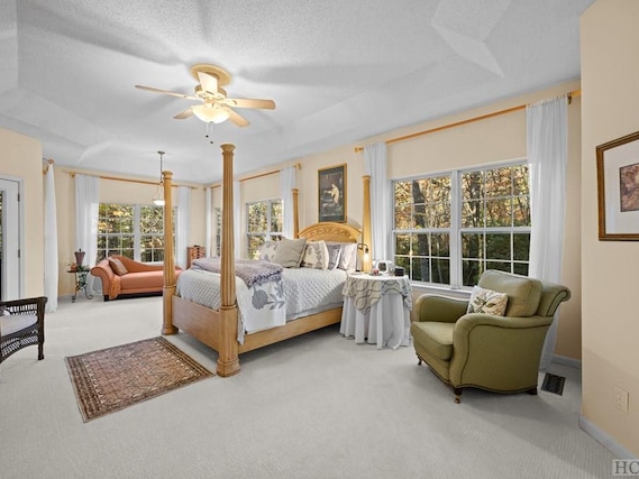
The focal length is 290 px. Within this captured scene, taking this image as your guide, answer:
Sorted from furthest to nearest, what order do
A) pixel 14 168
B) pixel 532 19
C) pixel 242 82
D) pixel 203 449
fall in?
pixel 14 168, pixel 242 82, pixel 532 19, pixel 203 449

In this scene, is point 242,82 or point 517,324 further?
point 242,82

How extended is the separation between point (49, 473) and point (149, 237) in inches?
246

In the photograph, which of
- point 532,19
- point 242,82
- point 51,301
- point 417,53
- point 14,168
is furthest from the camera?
point 51,301

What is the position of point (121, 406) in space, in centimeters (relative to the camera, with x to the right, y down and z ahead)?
(-140, 119, 211)

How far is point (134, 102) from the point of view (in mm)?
3460

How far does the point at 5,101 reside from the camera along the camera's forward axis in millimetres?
3264

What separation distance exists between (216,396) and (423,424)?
1.50m

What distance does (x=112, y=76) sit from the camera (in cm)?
289

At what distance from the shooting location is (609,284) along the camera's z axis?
5.44ft

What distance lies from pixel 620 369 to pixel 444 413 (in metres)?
1.02

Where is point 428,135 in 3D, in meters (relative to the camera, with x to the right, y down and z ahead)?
(1.38, -1.32, 3.66)

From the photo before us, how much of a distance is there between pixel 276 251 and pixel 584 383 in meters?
3.43

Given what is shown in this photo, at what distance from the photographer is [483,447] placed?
1655mm

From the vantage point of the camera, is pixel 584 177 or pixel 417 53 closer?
pixel 584 177

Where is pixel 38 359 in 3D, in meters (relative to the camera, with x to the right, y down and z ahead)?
(-2.71, 1.16, 2.90)

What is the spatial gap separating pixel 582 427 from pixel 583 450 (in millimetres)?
240

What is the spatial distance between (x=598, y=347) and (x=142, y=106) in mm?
4778

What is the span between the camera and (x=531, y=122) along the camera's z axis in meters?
2.81

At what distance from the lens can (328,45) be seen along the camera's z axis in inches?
94.1

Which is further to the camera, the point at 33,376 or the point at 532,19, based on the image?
the point at 33,376

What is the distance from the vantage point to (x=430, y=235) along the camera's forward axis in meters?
3.78

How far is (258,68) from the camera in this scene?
2.71 meters
